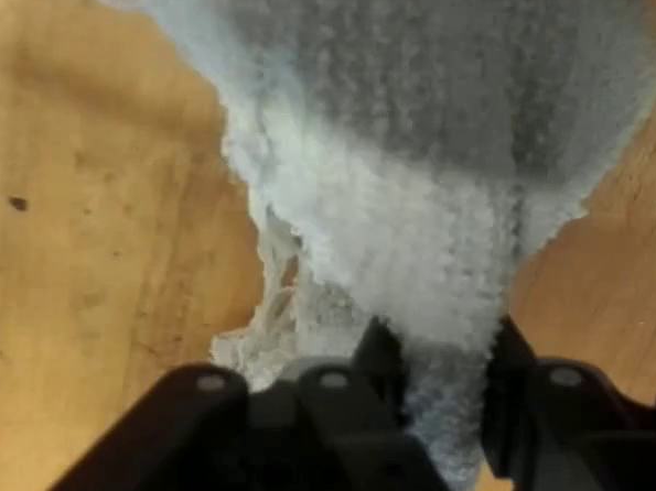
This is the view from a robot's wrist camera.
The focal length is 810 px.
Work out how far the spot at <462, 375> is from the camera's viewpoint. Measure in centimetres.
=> 14.5 centimetres
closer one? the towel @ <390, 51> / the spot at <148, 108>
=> the towel @ <390, 51>
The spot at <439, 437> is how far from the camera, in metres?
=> 0.146 metres
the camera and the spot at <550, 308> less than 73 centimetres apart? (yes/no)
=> yes
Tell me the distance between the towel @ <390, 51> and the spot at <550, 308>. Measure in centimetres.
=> 17.2 centimetres
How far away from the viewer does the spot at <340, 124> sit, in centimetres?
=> 14.8 centimetres
